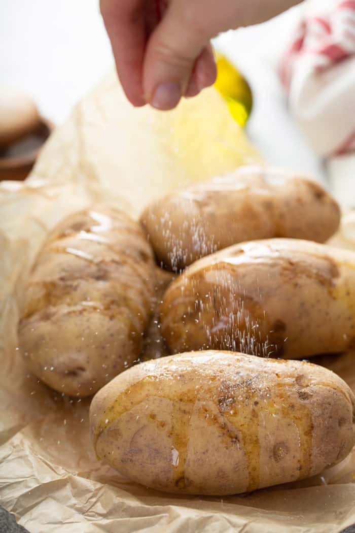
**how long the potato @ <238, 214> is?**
0.11 m

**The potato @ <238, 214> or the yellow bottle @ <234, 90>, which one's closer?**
The potato

